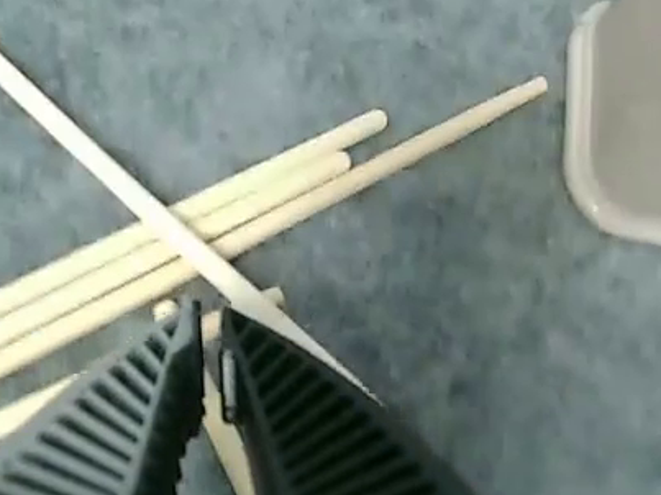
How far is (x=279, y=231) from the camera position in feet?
0.570

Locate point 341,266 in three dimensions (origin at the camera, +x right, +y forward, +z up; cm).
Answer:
(0.3, 17.7, -0.5)

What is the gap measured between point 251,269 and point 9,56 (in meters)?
0.080

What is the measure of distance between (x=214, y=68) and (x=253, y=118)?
1.7 cm

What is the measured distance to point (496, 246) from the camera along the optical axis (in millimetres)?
188

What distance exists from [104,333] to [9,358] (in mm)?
20

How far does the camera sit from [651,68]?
174mm

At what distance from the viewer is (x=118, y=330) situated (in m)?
0.162

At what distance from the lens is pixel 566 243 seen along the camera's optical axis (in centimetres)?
19.3

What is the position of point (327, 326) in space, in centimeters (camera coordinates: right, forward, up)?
(-0.1, 17.2, -1.8)

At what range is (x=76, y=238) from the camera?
16.7 cm

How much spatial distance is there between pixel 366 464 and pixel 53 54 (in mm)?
135

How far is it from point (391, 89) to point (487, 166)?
0.032m

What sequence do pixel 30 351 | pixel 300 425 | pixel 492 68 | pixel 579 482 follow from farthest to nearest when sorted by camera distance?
1. pixel 492 68
2. pixel 579 482
3. pixel 30 351
4. pixel 300 425

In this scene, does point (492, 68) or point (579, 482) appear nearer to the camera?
point (579, 482)

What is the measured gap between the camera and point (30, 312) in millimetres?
156

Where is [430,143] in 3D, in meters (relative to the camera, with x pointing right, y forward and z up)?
(0.025, 0.190, 0.026)

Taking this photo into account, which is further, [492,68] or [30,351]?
[492,68]

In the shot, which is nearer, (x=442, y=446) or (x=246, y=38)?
(x=442, y=446)

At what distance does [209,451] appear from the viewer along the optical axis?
0.159 metres

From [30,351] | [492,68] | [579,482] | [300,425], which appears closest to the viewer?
[300,425]

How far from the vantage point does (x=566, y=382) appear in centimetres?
18.0
